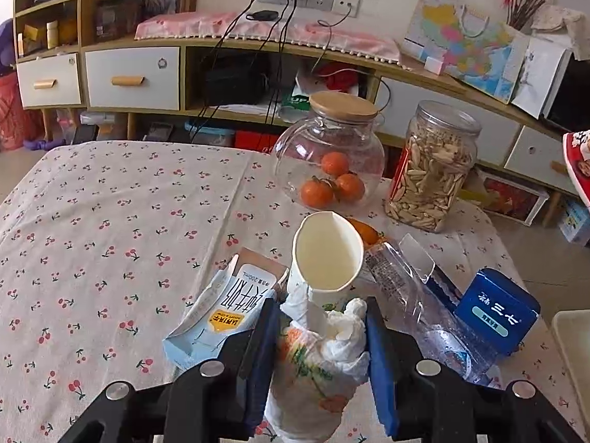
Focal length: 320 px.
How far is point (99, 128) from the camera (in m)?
0.88
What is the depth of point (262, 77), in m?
0.88
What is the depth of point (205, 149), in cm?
45.4
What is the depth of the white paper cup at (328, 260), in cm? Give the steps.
Actual span ≈ 5.2 cm
Opposite edges: (292, 246), (358, 273)
Span in the image = √((358 − 292)² + (273 − 246)²) = 71 px
Depth = focal length × actual span / span in the image = 320 × 5.2 / 71 = 23.4 cm
